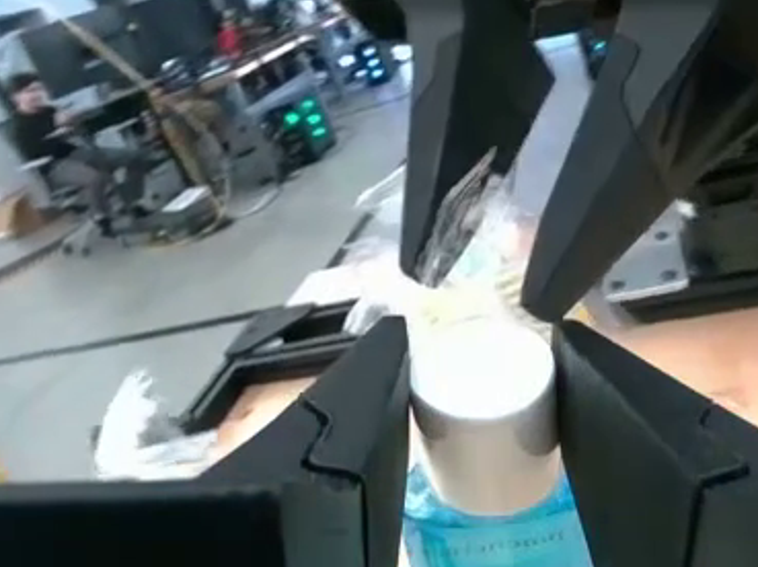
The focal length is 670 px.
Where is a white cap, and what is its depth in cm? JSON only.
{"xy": [481, 370], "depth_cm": 9.7}
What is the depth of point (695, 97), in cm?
12.3
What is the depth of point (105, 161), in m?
4.288
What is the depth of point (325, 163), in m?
4.705
